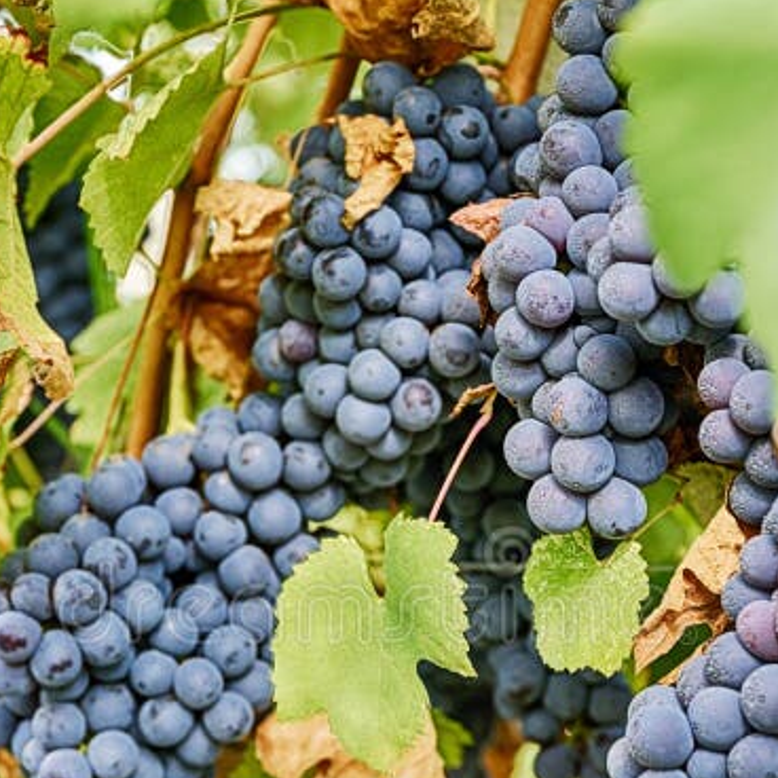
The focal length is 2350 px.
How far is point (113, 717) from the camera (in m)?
0.64
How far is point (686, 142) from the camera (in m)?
0.40
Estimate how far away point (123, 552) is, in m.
0.64
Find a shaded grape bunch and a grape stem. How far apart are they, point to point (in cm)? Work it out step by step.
Shaded grape bunch: pixel (136, 717), depth ≈ 65.0 cm
Grape stem: pixel (184, 239), depth ≈ 68.0 cm
Difference across the image ≈ 13.7 cm
Depth difference = 68.0 − 65.0 = 3.0 cm
Distance = √(difference across the image² + depth difference²) = √(13.7² + 3.0²) = 14.0 cm
